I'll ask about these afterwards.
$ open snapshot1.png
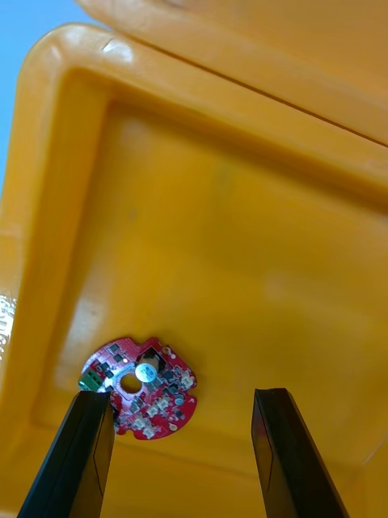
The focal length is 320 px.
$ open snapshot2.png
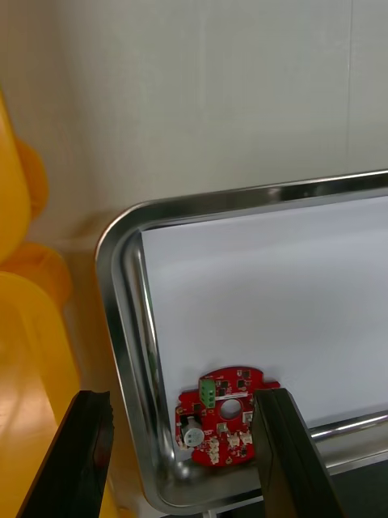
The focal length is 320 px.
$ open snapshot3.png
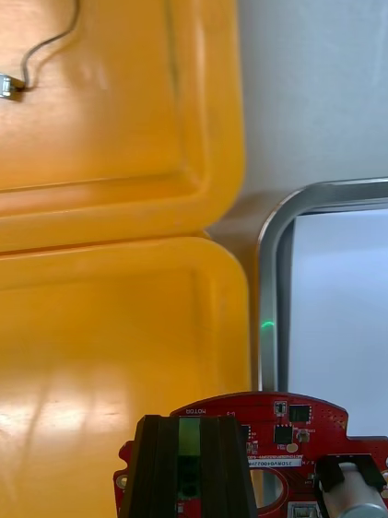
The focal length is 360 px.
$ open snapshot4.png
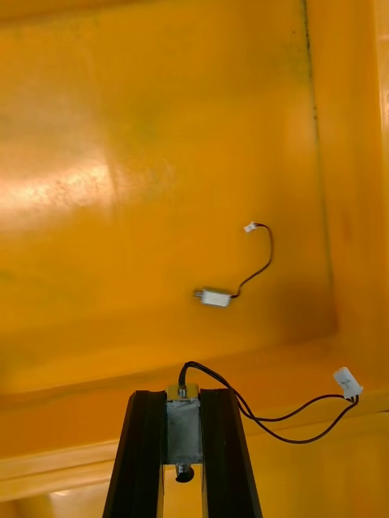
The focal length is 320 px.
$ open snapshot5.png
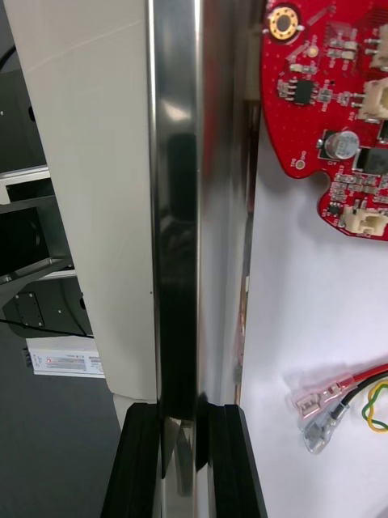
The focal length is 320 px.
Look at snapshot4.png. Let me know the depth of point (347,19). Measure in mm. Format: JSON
{"answer_mm": 178}

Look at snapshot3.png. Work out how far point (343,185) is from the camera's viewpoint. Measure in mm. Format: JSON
{"answer_mm": 189}

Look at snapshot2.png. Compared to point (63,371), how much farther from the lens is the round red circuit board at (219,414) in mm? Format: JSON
{"answer_mm": 104}

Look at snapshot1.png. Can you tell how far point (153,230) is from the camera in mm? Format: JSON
{"answer_mm": 210}

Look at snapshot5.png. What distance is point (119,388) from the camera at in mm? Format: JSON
{"answer_mm": 132}

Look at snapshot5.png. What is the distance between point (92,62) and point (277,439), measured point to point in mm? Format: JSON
{"answer_mm": 146}

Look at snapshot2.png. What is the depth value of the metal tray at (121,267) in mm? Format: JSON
{"answer_mm": 196}

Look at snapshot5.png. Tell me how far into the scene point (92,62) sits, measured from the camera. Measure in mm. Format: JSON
{"answer_mm": 94}

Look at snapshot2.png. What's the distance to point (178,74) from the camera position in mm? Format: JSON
{"answer_mm": 184}

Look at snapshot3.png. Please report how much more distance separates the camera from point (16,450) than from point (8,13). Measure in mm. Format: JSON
{"answer_mm": 78}

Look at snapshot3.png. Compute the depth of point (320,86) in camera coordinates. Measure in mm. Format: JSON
{"answer_mm": 201}

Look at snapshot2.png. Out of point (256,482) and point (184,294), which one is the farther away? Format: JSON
{"answer": "point (256,482)"}

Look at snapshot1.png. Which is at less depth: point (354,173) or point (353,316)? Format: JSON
{"answer": "point (354,173)"}

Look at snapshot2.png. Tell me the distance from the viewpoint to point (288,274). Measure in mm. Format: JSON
{"answer_mm": 237}

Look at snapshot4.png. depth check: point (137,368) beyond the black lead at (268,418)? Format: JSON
{"answer": true}

